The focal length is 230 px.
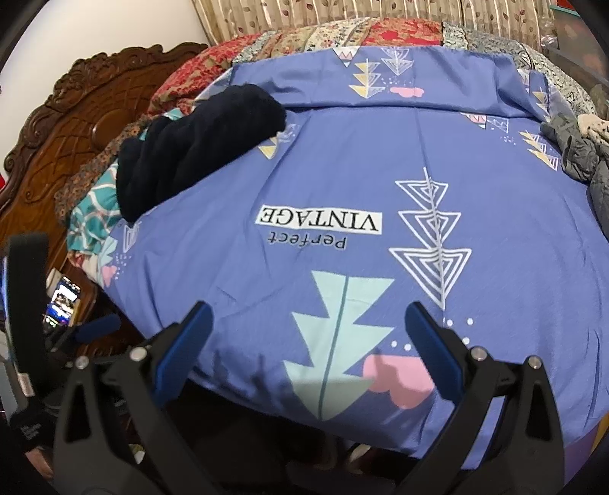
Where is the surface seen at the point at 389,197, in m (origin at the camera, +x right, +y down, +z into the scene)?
(0.116, -0.060, 0.313)

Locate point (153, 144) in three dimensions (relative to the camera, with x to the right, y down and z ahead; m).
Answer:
(-0.388, -0.239, 0.453)

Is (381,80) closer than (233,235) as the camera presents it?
No

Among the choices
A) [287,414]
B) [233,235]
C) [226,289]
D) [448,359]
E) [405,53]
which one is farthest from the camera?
[405,53]

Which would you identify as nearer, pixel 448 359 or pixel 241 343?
pixel 448 359

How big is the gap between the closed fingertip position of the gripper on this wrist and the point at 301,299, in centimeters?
12.4

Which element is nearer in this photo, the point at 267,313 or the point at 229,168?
the point at 267,313

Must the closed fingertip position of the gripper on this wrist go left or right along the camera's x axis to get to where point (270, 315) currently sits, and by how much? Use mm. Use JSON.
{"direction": "left", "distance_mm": 42}

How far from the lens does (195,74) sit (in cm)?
68.4

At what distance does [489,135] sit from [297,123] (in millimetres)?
455

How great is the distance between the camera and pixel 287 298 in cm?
25.2

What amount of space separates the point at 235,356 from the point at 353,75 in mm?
697

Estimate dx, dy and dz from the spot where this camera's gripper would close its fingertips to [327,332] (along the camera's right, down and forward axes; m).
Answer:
(0.018, 0.056, 0.090)

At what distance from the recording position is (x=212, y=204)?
41.2cm

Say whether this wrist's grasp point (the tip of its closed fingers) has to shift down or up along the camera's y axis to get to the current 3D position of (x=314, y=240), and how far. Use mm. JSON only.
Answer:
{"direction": "up", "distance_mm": 36}

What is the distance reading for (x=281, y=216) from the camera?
1.095ft

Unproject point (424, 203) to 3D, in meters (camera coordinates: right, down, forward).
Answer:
(0.160, -0.050, 0.289)

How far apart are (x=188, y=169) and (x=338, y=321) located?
1.563ft

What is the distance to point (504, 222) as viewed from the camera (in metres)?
0.232

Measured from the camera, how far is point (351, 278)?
252 mm

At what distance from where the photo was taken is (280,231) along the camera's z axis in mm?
318

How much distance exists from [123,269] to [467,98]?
89.7 cm

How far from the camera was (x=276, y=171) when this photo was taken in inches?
16.02

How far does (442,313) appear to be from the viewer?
0.630 ft

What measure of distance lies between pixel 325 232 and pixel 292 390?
194 mm

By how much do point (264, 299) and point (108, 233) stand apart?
1.818ft

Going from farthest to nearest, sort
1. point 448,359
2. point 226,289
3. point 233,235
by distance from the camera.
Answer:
1. point 233,235
2. point 226,289
3. point 448,359
